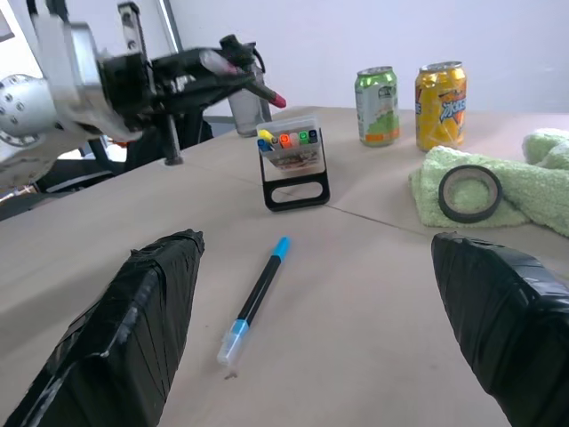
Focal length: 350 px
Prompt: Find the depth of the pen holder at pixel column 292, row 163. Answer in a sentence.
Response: Looking through the camera, the pen holder at pixel column 292, row 163 is about 416 mm away.

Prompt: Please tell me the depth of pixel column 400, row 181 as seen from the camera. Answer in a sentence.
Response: The camera sees pixel column 400, row 181 at a depth of 424 mm.

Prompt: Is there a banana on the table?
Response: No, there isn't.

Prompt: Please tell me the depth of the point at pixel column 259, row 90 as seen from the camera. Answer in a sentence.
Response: The distance between the camera and the point at pixel column 259, row 90 comes out to 291 mm.

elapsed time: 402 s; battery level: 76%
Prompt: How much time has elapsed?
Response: 402 s

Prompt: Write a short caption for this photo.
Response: Robot grippers over a cluttered tabletop

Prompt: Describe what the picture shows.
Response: A view between two black-wrapped gripper fingers shows a pale tabletop with a marker, a holder of colored pens, two drink cans, a roll of tape on a green towel, and another robot arm at the left.

